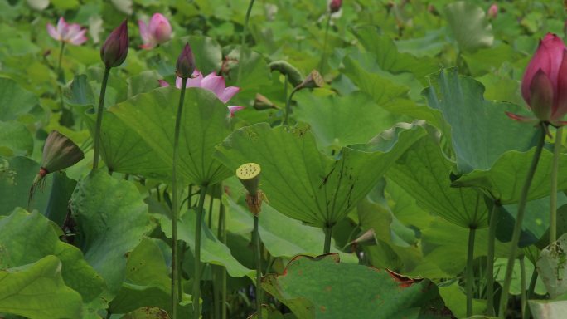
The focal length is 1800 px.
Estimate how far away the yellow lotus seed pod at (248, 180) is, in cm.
293.1
